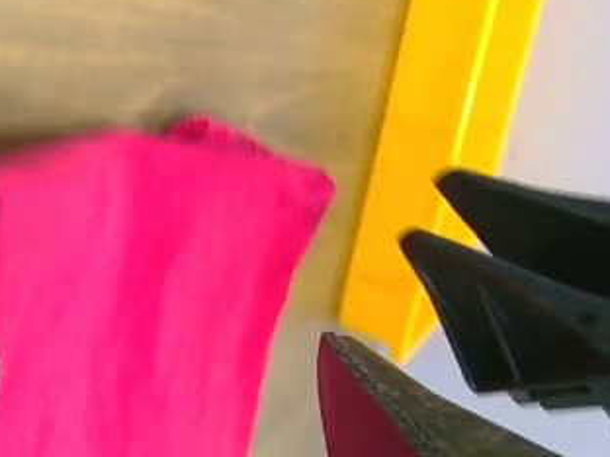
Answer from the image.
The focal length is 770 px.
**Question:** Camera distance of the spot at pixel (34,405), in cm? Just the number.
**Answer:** 23.5

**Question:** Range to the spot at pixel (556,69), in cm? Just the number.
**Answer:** 80.2

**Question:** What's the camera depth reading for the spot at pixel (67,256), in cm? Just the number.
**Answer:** 23.2

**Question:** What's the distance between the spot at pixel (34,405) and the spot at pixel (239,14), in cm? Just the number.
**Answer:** 19.9

